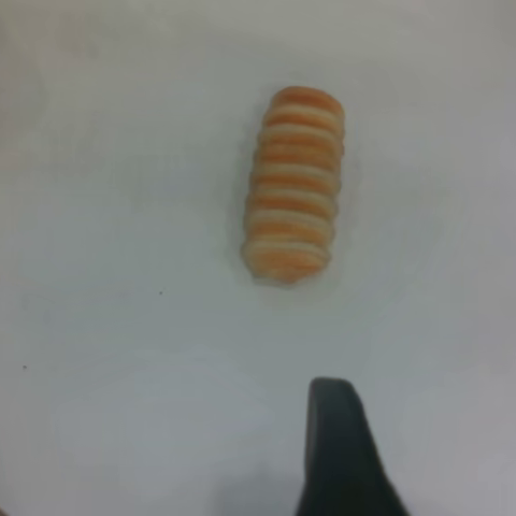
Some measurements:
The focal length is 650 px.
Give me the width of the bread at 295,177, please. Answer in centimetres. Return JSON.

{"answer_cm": 6.0}

